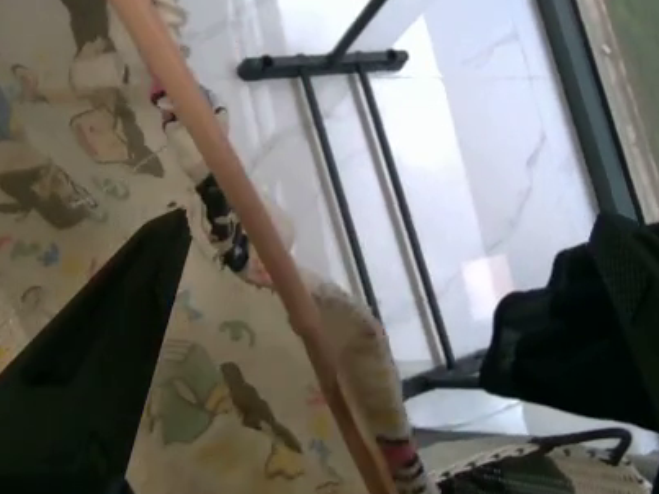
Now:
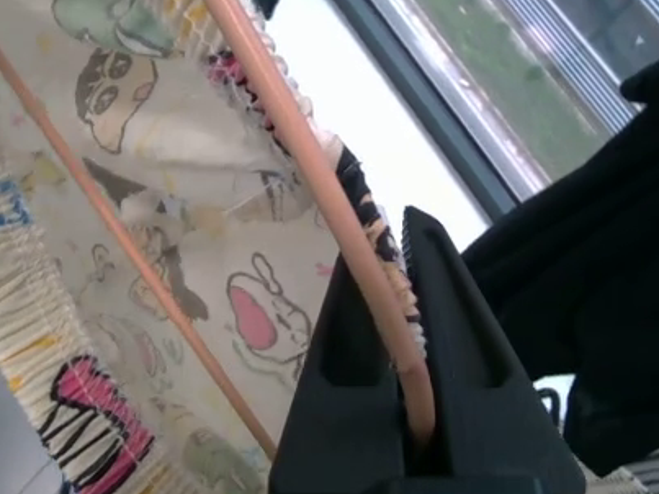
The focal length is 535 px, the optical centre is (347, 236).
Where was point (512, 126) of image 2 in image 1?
[640, 113]
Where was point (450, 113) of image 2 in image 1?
[575, 78]
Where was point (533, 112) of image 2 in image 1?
out of view
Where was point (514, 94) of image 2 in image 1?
[656, 78]
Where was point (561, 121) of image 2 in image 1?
out of view
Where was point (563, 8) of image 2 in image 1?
out of view
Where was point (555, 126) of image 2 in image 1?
out of view
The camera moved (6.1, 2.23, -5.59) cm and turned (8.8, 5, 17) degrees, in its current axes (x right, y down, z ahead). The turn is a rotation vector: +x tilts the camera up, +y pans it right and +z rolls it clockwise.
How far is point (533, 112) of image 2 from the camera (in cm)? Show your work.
Match in image 1: out of view, so can't triangulate
Estimated depth ≈ 140.5 cm
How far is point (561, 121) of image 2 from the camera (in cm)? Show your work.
Match in image 1: out of view, so can't triangulate
Estimated depth ≈ 135.8 cm
